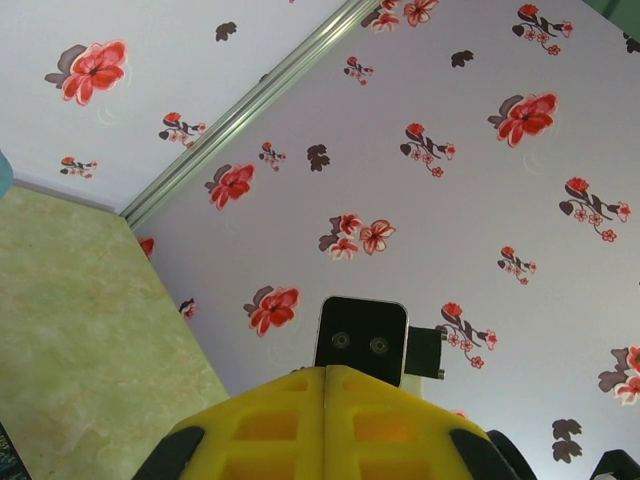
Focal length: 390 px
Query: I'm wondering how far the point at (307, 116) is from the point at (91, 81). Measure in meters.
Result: Around 0.390 meters.
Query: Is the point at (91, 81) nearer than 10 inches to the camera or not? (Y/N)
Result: N.
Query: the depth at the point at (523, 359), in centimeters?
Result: Around 64.4 centimeters.
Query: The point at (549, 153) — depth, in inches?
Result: Around 26.9 inches.
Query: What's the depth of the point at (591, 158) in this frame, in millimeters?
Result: Around 664 millimeters.
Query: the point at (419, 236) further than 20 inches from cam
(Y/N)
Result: Y.
